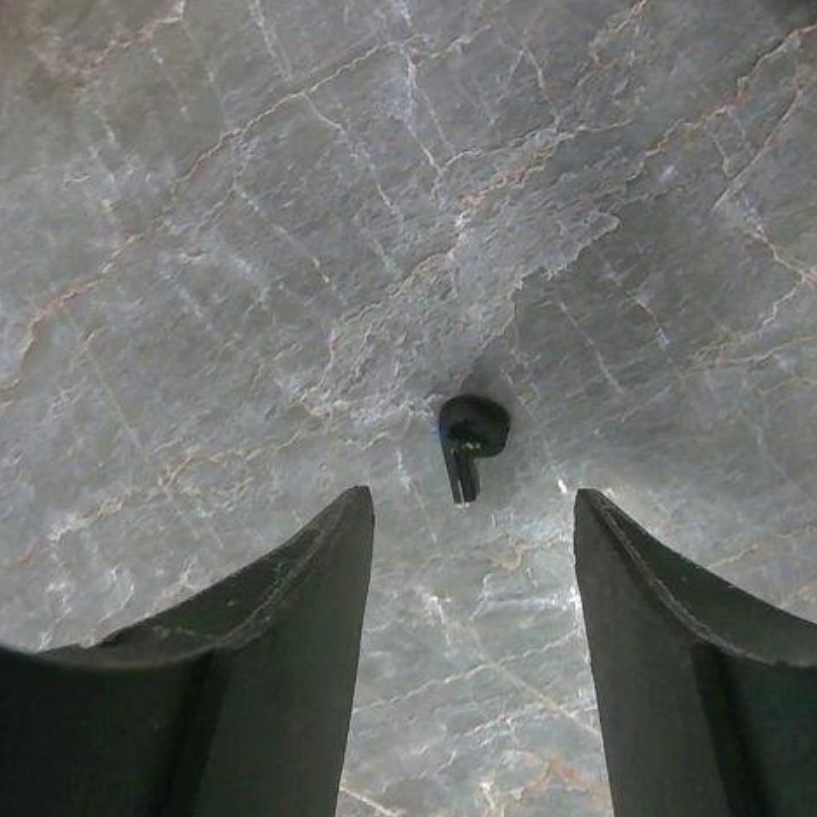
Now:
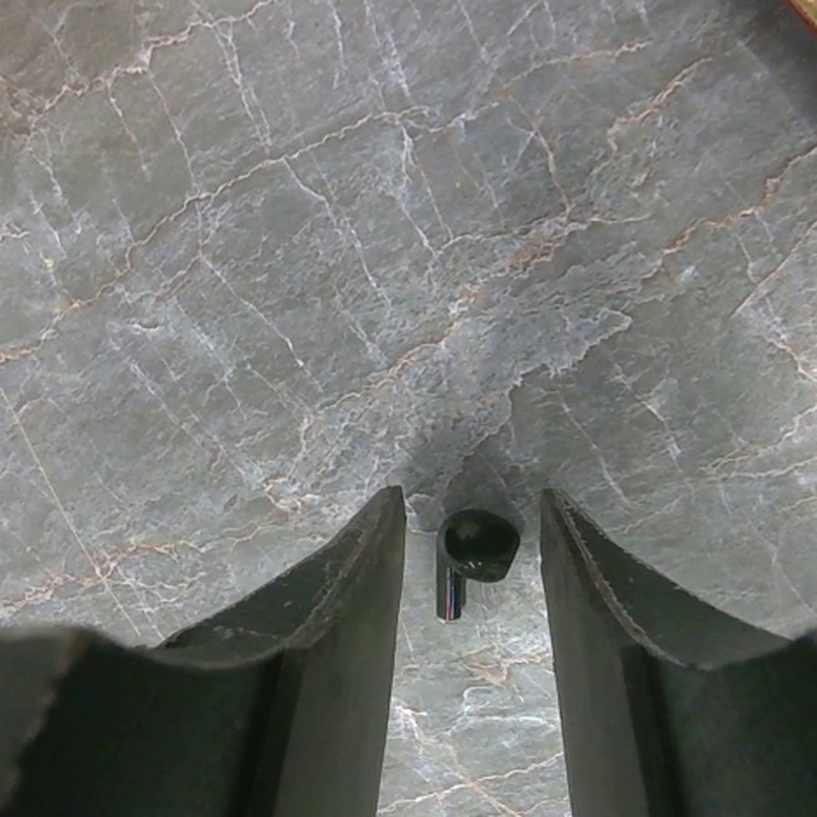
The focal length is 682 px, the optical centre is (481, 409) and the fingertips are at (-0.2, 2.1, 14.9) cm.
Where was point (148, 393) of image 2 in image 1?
[196, 316]
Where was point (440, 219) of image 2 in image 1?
[443, 138]
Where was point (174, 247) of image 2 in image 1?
[213, 180]
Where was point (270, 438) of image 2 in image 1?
[303, 351]
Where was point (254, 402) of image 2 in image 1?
[288, 318]
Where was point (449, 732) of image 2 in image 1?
[472, 617]
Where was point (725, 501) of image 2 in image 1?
[712, 387]
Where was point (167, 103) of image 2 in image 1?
[200, 49]
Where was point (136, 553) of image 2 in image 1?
[192, 463]
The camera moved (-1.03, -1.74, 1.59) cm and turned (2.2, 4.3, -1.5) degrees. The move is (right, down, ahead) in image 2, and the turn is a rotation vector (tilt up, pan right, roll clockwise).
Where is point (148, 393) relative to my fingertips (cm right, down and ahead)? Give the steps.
Same point in image 1: (196, 316)
Lens distortion: small
Corrected for the turn = (196, 316) rotated by (-2.2, -4.3, 1.5) degrees = (138, 331)
Disparity in y = 331 - 393 = -62 px
Pixels from centre = 331 - 409 = -78 px
Depth = (focal length * move down - pixels from centre * move ahead) / disparity = (682 * (-1.74) - (-78) * 1.59) / (-62) = (-1186.68 - (-124.02)) / (-62) = -1062.66 / (-62) = 17.1 cm
Right of the camera = (x - centre x) * depth / focal length = (148 - 481) * 17.1 / 682 = -8.3 cm
Down from the camera = (y - centre y) * depth / focal length = (393 - 409) * 17.1 / 682 = -0.4 cm
From the fingertips = (right, down, depth) - fingertips = (-8.3, -0.4, 17.1) - (-0.2, 2.1, 14.9) = (-8.1, -2.5, 2.2) cm
Between the fingers? no
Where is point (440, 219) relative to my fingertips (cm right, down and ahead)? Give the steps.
Same point in image 1: (443, 138)
Lens distortion: small
Corrected for the turn = (443, 138) rotated by (-2.2, -4.3, 1.5) degrees = (399, 165)
Disparity in y = 165 - 219 = -54 px
Pixels from centre = 165 - 409 = -244 px
Depth = (focal length * move down - pixels from centre * move ahead) / disparity = (682 * (-1.74) - (-244) * 1.59) / (-54) = (-1186.68 - (-387.96)) / (-54) = -798.72 / (-54) = 14.8 cm
Right of the camera = (x - centre x) * depth / focal length = (440 - 481) * 14.8 / 682 = -0.9 cm
Down from the camera = (y - centre y) * depth / focal length = (219 - 409) * 14.8 / 682 = -4.1 cm
From the fingertips = (right, down, depth) - fingertips = (-0.9, -4.1, 14.8) - (-0.2, 2.1, 14.9) = (-0.7, -6.2, -0.1) cm
Between the fingers? no
